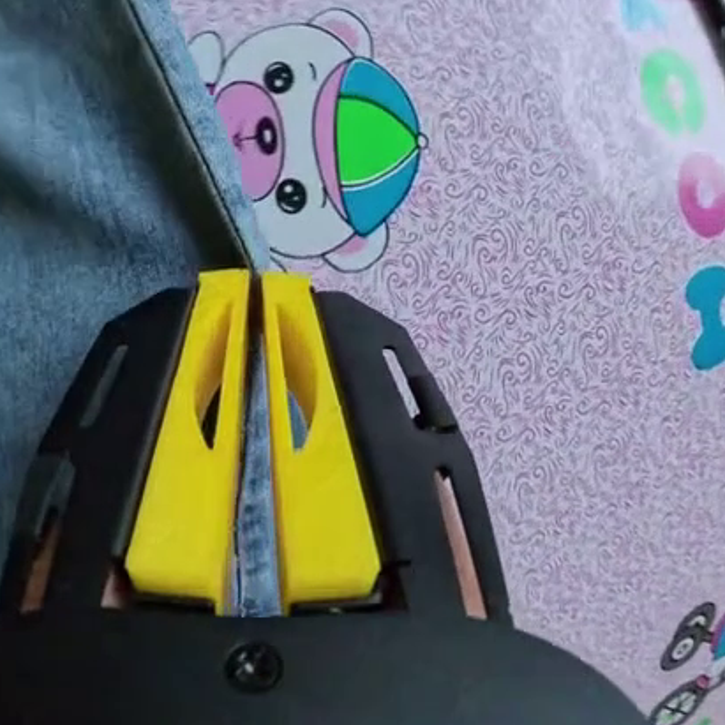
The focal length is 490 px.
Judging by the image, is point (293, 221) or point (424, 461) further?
point (293, 221)

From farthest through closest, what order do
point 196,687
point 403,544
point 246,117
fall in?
point 246,117
point 403,544
point 196,687

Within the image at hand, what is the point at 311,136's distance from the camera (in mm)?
202

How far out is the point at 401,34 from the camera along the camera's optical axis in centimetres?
19.9

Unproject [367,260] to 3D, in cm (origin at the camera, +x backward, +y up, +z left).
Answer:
(-21.5, 4.4, -0.3)

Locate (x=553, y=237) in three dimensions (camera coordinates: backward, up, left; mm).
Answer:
(-223, 55, -91)

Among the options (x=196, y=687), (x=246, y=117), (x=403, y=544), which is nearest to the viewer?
(x=196, y=687)

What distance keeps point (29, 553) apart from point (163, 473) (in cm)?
2.3

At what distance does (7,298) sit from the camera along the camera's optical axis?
0.198 metres

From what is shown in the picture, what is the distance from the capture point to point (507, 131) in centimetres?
21.3

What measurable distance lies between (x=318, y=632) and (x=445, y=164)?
0.202 m

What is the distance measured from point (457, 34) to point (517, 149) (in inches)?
2.41

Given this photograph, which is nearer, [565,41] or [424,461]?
[424,461]

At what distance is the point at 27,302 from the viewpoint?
0.200m

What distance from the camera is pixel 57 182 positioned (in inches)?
7.21

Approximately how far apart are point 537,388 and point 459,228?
0.275 feet

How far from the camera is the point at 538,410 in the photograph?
23.7 cm

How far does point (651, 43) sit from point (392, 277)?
0.650 ft

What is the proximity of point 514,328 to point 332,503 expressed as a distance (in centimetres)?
17.5

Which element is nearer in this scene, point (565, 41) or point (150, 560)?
point (150, 560)

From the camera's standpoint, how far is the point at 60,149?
0.180 metres

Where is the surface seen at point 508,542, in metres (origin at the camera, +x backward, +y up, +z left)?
(-0.247, -0.092, -0.077)

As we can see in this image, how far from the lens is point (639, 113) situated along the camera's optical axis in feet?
0.720
